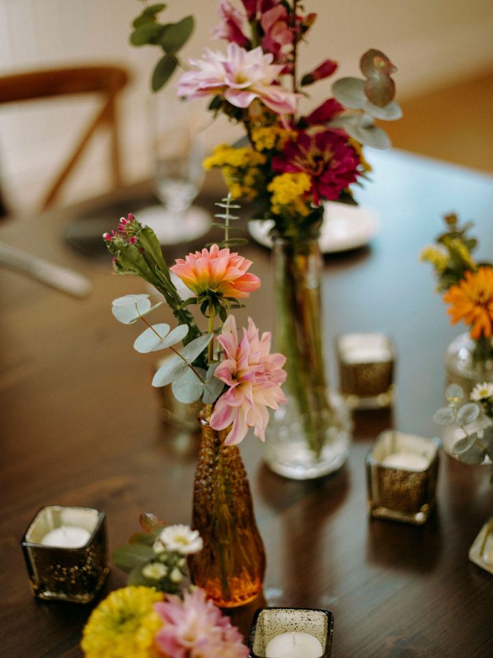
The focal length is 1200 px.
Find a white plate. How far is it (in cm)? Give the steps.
Pixel: (334, 228)
Endpoints: (250, 232), (379, 224)
Size in the image = sqrt((379 - 250)**2 + (232 - 224)**2) = 129 px
Actual size ~ 15.3 cm
Distance from the camera = focal length * actual size / size in the image = 1200 * 15.3 / 129 = 142.3 cm
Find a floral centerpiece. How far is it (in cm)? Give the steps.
Pixel: (213, 383)
Endpoints: (133, 216), (248, 600)
Size in the image = sqrt((248 - 133)**2 + (600 - 216)**2) = 401 px
Actual size ~ 25.9 cm
Distance from the camera = focal length * actual size / size in the image = 1200 * 25.9 / 401 = 77.5 cm
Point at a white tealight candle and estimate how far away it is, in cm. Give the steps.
Pixel: (66, 537)
Endpoints: (41, 539), (90, 535)
Size in the image = sqrt((90 - 41)**2 + (539 - 535)**2) = 49 px
Actual size ~ 3.7 cm
Distance from the camera = focal length * actual size / size in the image = 1200 * 3.7 / 49 = 90.6 cm
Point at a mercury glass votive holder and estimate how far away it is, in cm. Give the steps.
Pixel: (68, 556)
Endpoints: (65, 600), (68, 507)
Size in the image = sqrt((68 - 65)**2 + (600 - 507)**2) = 93 px
Actual size ~ 6.9 cm
Distance from the camera = focal length * actual size / size in the image = 1200 * 6.9 / 93 = 89.0 cm
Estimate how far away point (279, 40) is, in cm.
87.5
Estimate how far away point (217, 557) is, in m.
0.856
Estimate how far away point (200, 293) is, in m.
0.764
